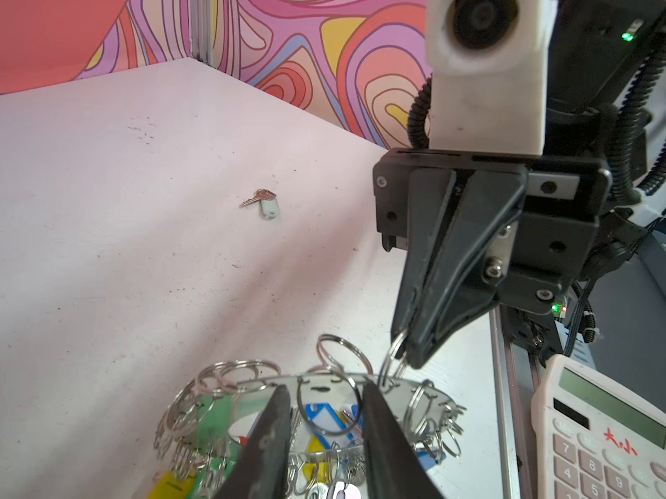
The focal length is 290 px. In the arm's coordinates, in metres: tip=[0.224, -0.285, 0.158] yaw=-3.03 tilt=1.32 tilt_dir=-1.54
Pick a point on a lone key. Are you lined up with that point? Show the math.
Lone key: pixel (266, 205)
Where the gripper would land if it went straight down: (266, 491)
Error right in the picture ≈ -0.044 m
Error up in the picture ≈ 0.276 m
Picture right, in the arm's axes = (cos(yaw), sin(yaw)) = (cos(-3.03), sin(-3.03)) = (-0.994, -0.111)
Picture up, in the arm's axes = (-sin(yaw), cos(yaw)) = (0.111, -0.994)
Move = error right × picture right + error up × picture up = -0.044 × (-0.994, -0.111) + 0.276 × (0.111, -0.994) = (0.074, -0.269) m
Goal = tip + move = (0.224, -0.285) + (0.074, -0.269) = (0.298, -0.554) m
Length of the move = √(0.074² + (-0.269)²) = 0.279 m
Lined up (within 0.02 m)? 0.279 ≥ 0.02, so no
